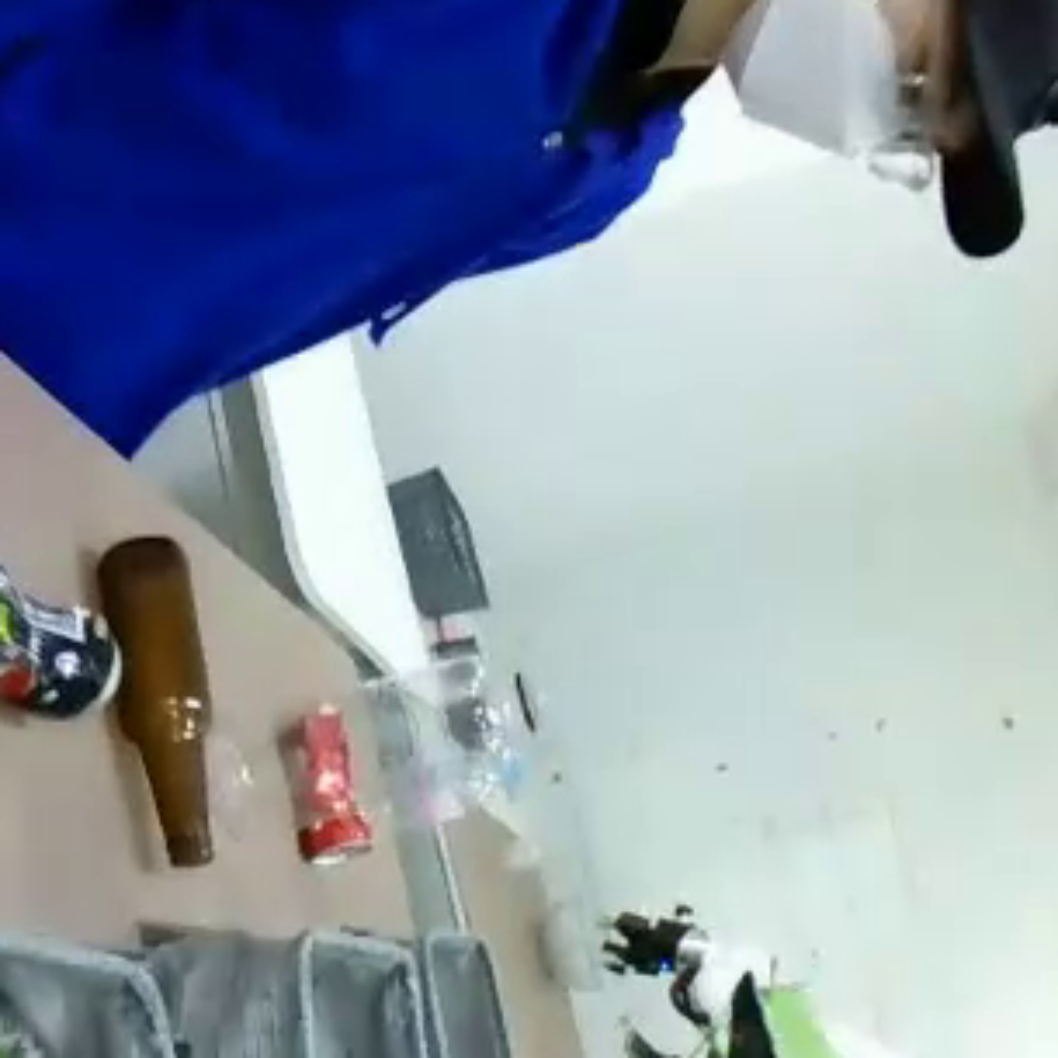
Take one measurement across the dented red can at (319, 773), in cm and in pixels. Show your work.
Physical size ≈ 11.8 cm
Edge pixels: (305, 717), (340, 859)
Apparent size = √((340 - 305)² + (859 - 717)²) = 146 px
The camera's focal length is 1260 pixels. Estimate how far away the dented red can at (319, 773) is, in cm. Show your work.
Distance from the camera = focal length × physical size / apparent size = 1260 × 11.8 / 146 = 101.8 cm
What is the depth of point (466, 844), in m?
2.32
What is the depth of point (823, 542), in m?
3.55
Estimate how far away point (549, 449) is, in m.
3.31
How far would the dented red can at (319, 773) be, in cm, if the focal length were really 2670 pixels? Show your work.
Distance from the camera = focal length × physical size / apparent size = 2670 × 11.8 / 146 = 215.8 cm
